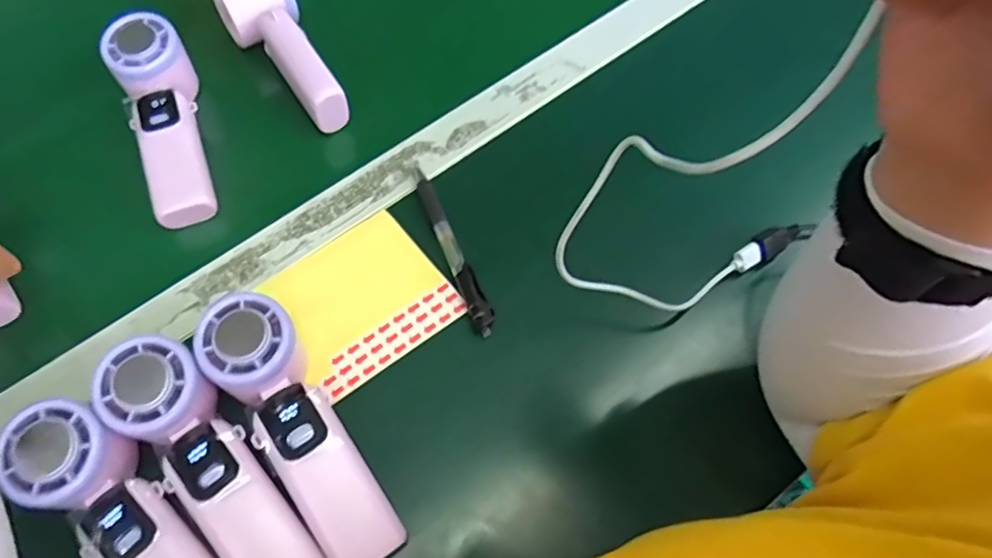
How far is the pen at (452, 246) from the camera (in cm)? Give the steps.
Edges: (417, 166), (489, 336)
Physical span across the view ≈ 12.8 cm
Apparent span = √((489 - 417)² + (336 - 166)²) = 185 px
Focal length ≈ 590 px
Depth = focal length × physical span / apparent span = 590 × 12.8 / 185 = 40.8 cm
